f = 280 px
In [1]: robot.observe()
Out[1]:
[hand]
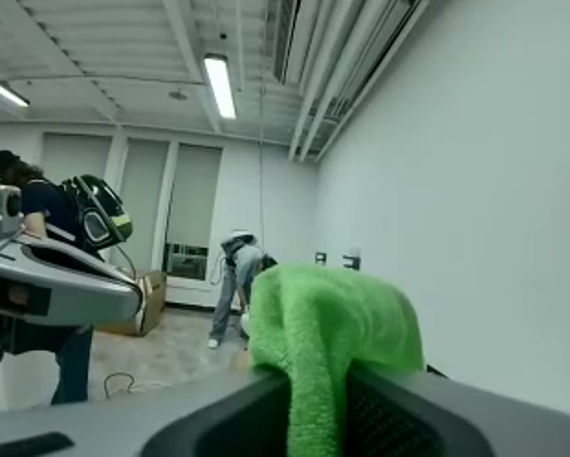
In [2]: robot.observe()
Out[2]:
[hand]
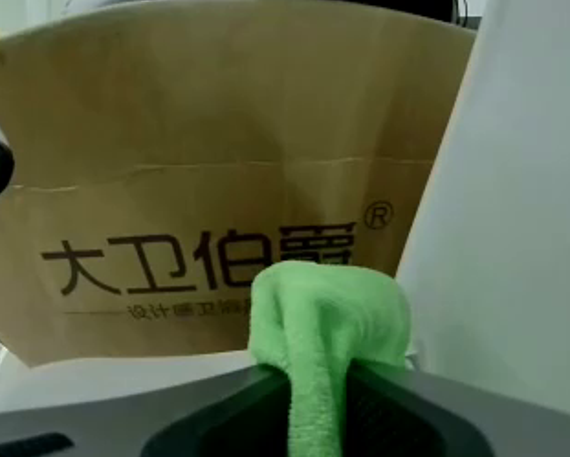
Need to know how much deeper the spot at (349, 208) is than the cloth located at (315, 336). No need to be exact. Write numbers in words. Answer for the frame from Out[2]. Seventeen centimetres
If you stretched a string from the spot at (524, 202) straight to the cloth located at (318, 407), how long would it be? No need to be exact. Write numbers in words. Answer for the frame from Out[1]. Eighty-three centimetres
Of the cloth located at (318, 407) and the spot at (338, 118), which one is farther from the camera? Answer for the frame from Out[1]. The spot at (338, 118)
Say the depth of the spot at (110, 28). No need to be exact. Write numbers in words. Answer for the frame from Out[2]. Fifteen centimetres
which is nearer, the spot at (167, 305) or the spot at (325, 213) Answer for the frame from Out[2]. The spot at (325, 213)
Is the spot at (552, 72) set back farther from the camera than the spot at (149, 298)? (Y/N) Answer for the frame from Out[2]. N
